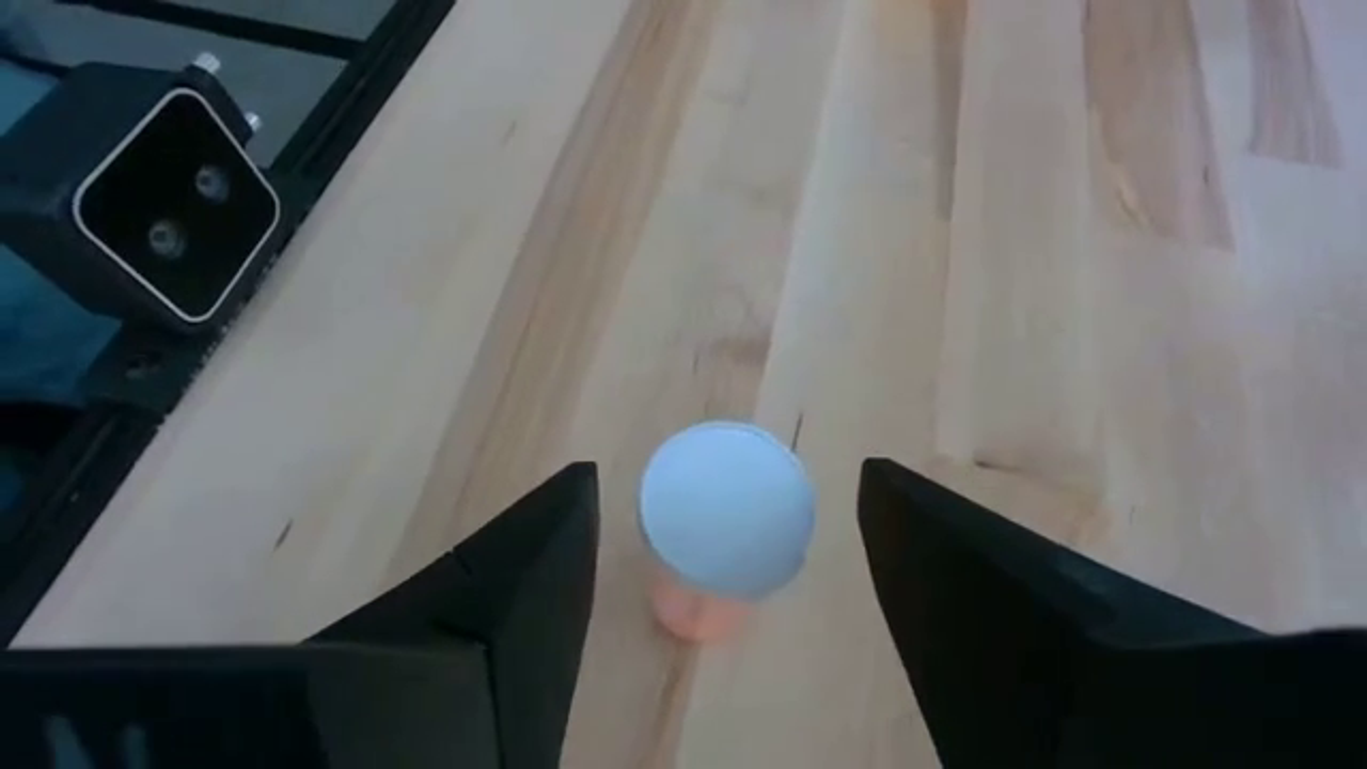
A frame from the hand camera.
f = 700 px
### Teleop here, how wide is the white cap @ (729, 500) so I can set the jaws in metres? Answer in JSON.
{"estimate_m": 0.026}

